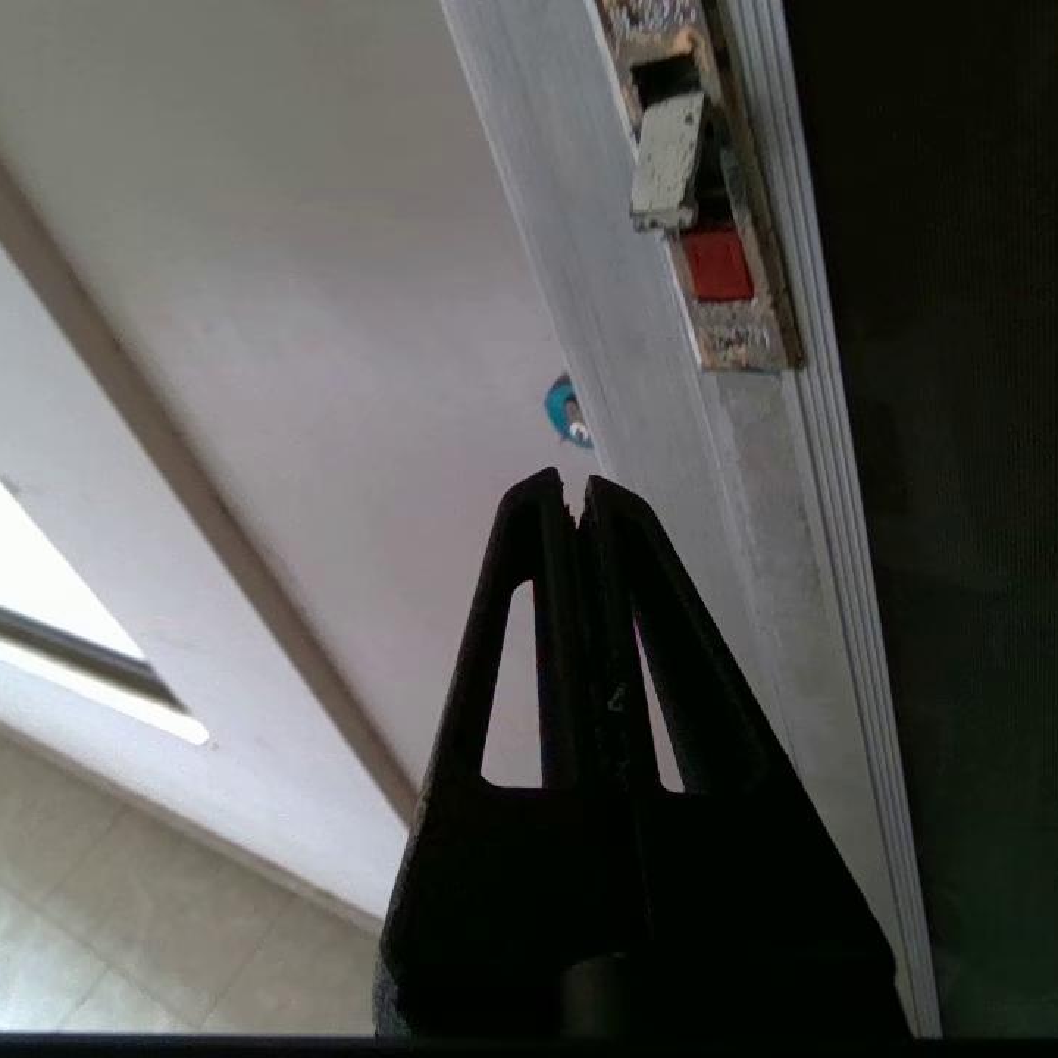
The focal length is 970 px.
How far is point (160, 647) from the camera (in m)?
1.29
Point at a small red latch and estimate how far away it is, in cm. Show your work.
Pixel: (719, 265)
Opposite edges: (710, 228), (725, 301)
Size in pixels = √((725 - 710)² + (301 - 228)²) = 75 px
Physical size ≈ 1.6 cm
Depth = focal length · physical size / size in pixels = 970 · 1.6 / 75 = 20.7 cm
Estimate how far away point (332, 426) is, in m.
0.75
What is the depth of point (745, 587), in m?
0.26
